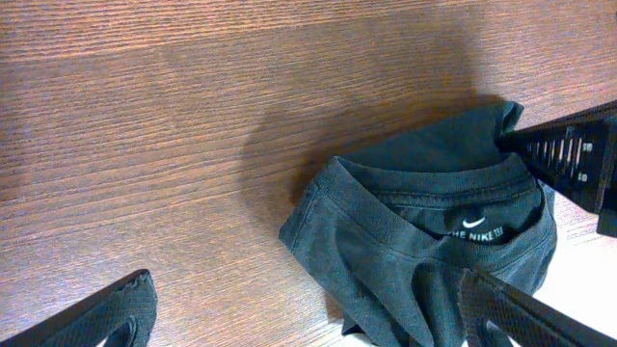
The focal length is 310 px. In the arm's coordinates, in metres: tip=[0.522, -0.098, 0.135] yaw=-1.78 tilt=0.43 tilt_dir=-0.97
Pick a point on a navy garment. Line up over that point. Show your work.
Navy garment: pixel (422, 207)
Where the gripper would land: (250, 191)
Error right in the picture ≈ 0.103 m
Error up in the picture ≈ -0.004 m
Picture right, in the arm's axes = (cos(yaw), sin(yaw)) = (cos(-1.78), sin(-1.78)) = (-0.208, -0.978)
Picture up, in the arm's axes = (-sin(yaw), cos(yaw)) = (0.978, -0.208)
Move = error right × picture right + error up × picture up = 0.103 × (-0.208, -0.978) + (-0.004) × (0.978, -0.208) = (-0.025, -0.100) m
Target = tip + move = (0.522, -0.098) + (-0.025, -0.100) = (0.497, -0.198) m
Length of the move = √((-0.025)² + (-0.100)²) = 0.103 m
Lined up before the move (within 0.02 m)? 0.103 ≥ 0.02, so no
